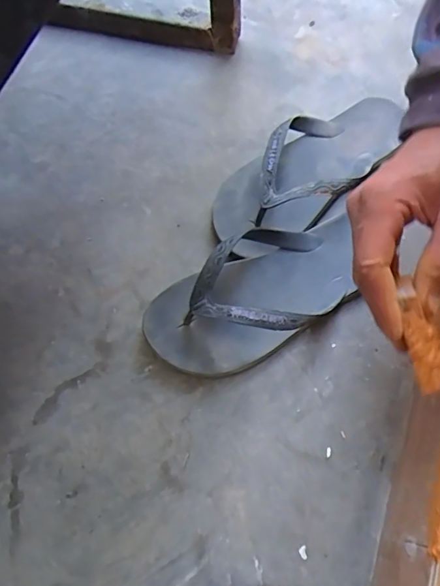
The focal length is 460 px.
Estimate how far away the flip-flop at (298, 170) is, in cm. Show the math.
Opposite edges: (365, 99), (229, 237)
Actual size ≈ 20.1 cm
Apparent size = √((365 - 229)² + (237 - 99)²) = 194 px
Distance from the camera = focal length × actual size / apparent size = 460 × 20.1 / 194 = 47.7 cm
